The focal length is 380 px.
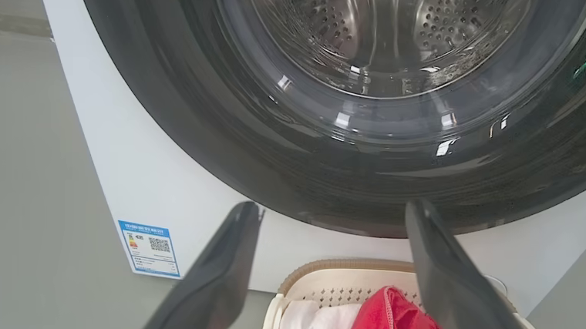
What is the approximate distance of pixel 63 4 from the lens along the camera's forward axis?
34.2cm

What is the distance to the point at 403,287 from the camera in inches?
19.00

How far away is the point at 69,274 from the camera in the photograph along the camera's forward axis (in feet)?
1.90

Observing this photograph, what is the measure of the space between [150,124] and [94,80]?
6.5 cm

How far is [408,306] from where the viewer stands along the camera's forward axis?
426 millimetres

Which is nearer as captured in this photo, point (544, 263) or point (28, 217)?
point (544, 263)

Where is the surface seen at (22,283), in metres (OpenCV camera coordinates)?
(-0.385, 0.170, 0.562)

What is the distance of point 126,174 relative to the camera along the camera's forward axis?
454mm

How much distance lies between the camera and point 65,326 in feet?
1.72

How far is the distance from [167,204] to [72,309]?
22.8cm

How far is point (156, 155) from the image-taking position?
0.43 m

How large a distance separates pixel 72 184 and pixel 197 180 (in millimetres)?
395

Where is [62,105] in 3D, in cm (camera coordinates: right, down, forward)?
(-51.0, -13.1, 88.5)

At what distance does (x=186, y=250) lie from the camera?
0.52 metres

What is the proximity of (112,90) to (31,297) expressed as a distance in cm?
35.7
